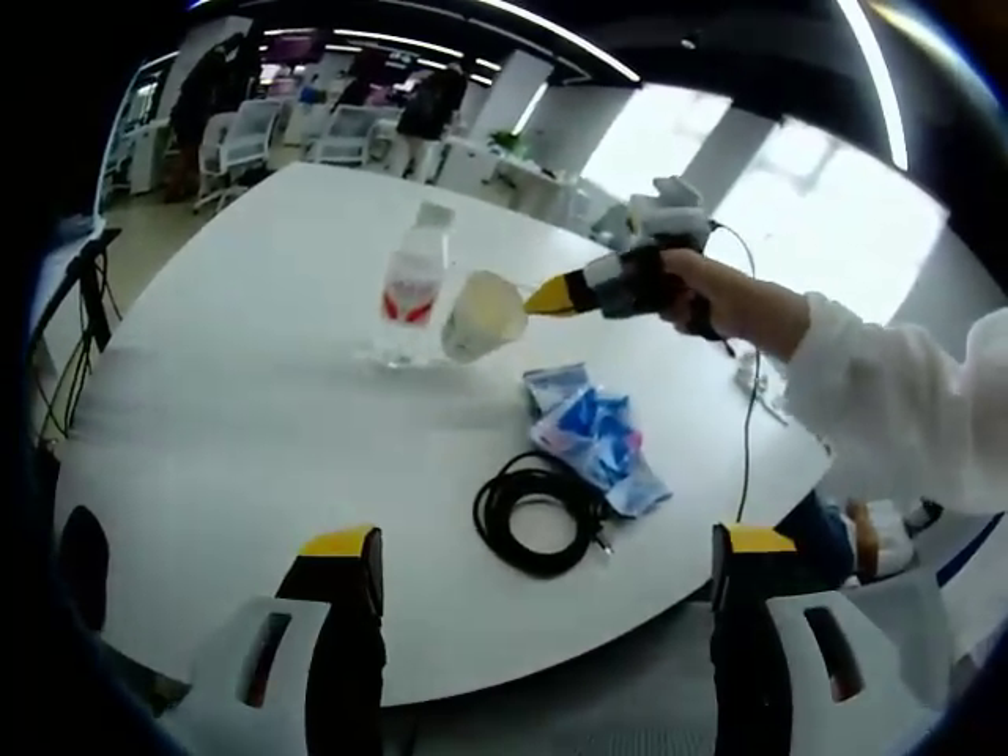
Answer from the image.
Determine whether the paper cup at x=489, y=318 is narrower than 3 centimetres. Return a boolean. false
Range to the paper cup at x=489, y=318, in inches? 11.6
